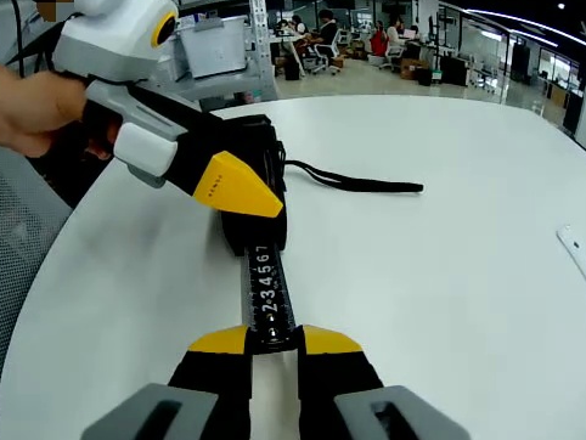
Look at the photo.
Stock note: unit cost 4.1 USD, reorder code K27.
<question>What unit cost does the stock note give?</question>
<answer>4.1 USD</answer>
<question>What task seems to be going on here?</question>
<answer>The tape of a tape measure seems to be getting pulled out or let back in using two grippers.</answer>
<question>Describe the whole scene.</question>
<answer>On a white table, a gripper with yellow-tipped fingers at the bottom of the view holds the end of a black tape with white numbers. A second device with a yellow tip, with a person's hand at it, is at the black case the tape comes from. Behind the table is an office area with people sitting at desks.</answer>
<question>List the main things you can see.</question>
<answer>tape measure, two grippers, hand, white table, bin, people, chairs</answer>
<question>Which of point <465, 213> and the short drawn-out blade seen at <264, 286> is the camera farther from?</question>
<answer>Point <465, 213></answer>
